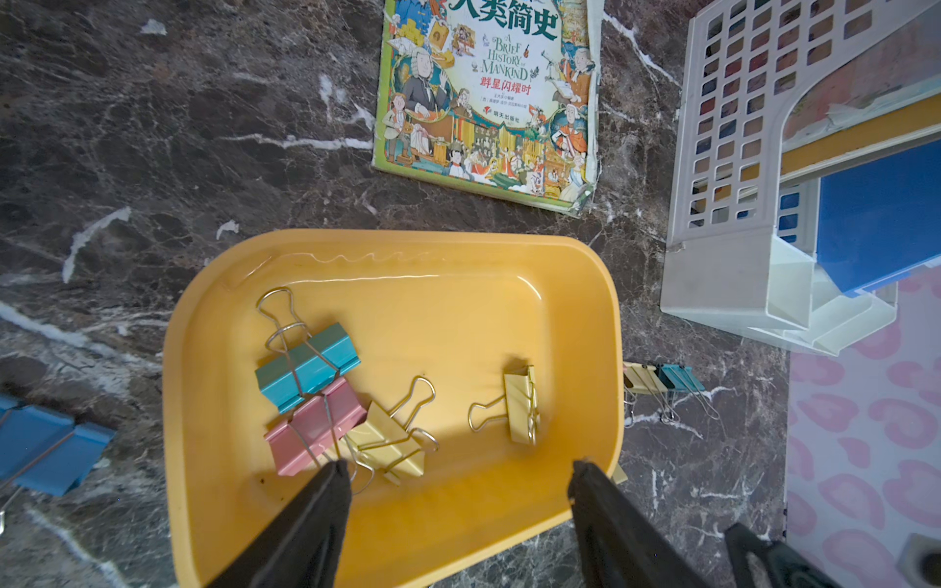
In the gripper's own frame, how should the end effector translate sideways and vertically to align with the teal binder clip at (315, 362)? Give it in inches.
3.2 left, 1.1 down

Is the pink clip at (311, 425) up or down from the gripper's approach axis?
down

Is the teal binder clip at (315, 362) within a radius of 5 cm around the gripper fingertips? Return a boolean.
false

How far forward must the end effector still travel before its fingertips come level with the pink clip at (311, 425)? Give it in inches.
2.8

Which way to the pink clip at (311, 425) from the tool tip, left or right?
left

